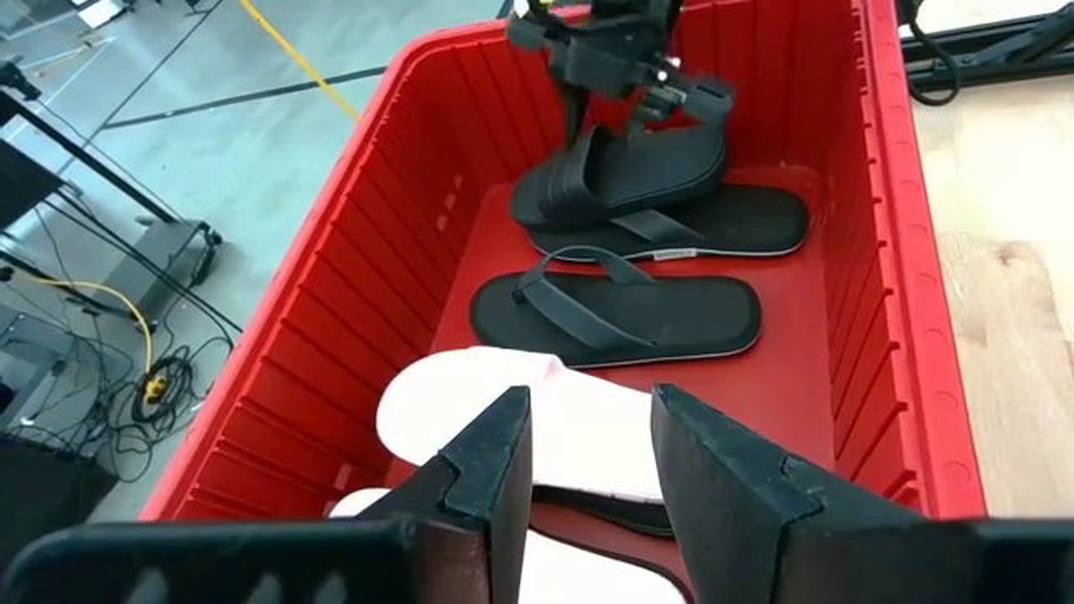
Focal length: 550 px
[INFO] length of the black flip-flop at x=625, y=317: 0.292 meters
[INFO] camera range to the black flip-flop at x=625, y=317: 0.532 meters
